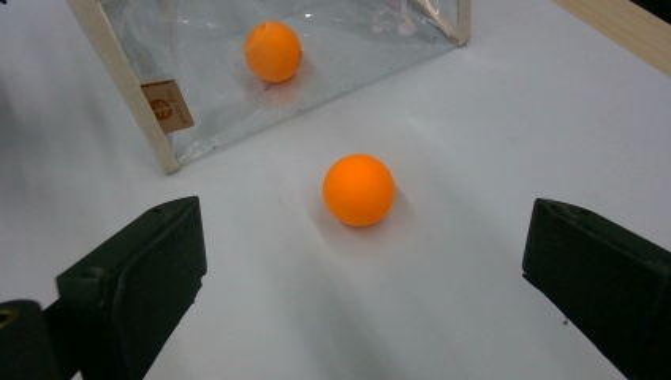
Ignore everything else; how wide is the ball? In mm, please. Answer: Something like 38 mm.
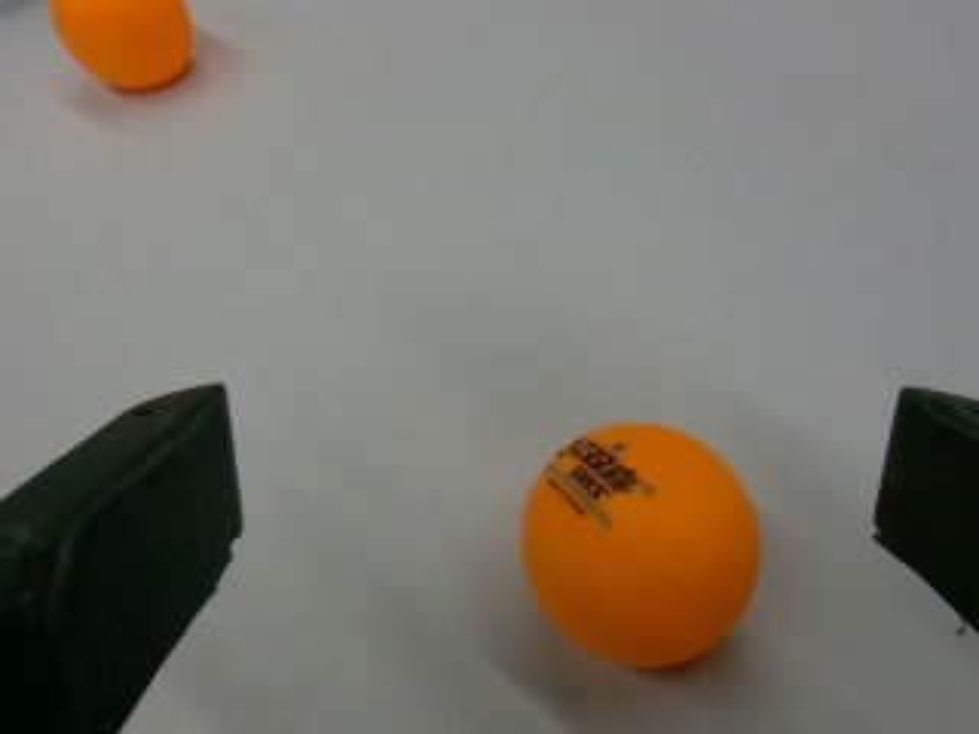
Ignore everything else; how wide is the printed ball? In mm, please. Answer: Something like 38 mm.
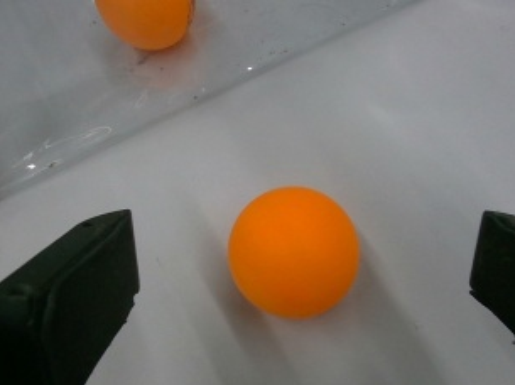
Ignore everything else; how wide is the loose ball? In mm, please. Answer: Something like 39 mm.
